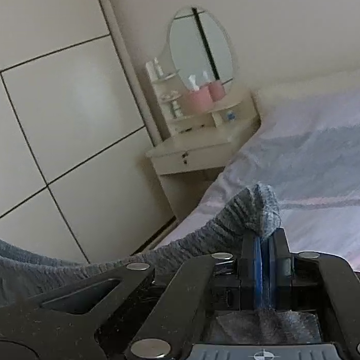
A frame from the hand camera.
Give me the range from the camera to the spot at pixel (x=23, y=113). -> 183 cm
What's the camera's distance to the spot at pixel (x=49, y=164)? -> 194 cm
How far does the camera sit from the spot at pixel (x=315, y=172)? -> 121 cm
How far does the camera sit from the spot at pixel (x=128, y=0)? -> 210 cm
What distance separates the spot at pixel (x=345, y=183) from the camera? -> 109 cm
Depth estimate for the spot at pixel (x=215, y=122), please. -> 214 cm
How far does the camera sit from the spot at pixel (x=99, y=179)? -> 218 cm
